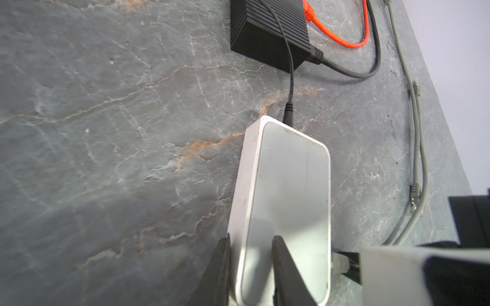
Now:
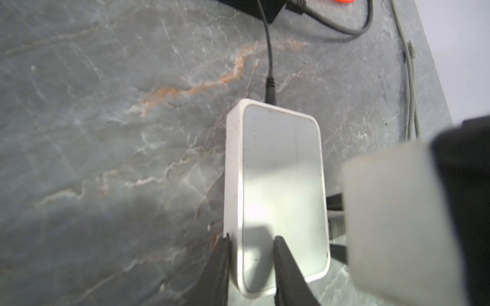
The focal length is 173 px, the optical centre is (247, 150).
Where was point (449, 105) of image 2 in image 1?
[454, 139]
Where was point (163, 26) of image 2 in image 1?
[198, 83]
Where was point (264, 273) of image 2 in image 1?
moved
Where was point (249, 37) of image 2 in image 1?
[272, 87]
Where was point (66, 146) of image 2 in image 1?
[110, 205]
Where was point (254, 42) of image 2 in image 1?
[276, 92]
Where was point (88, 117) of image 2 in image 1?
[130, 175]
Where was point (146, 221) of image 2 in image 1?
[176, 278]
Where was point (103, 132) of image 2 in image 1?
[143, 189]
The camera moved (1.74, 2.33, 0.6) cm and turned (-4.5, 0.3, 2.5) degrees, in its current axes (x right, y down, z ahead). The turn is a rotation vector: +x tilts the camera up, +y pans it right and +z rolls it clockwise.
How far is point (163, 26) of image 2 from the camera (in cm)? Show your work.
Match in image 1: (198, 83)
Lens distortion: small, but non-square pixels can throw off triangulation
Estimated depth ≈ 11.2 cm
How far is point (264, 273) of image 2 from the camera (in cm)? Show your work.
Match in image 1: it moved, so can't triangulate
Estimated depth ≈ 9.1 cm
